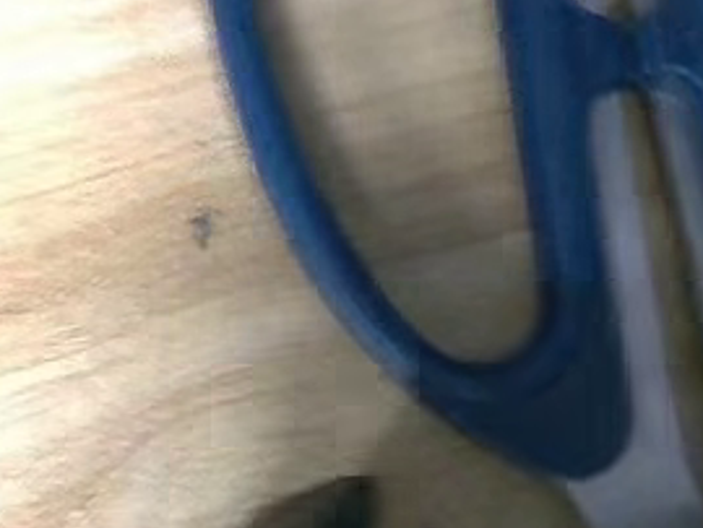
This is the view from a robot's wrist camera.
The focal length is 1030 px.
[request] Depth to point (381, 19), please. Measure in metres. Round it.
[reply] 0.11
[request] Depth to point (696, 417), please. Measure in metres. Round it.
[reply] 0.10
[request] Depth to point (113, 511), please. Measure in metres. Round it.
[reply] 0.11
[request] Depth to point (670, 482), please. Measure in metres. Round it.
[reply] 0.10
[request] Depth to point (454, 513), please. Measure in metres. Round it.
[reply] 0.10
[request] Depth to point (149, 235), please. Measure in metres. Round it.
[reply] 0.11
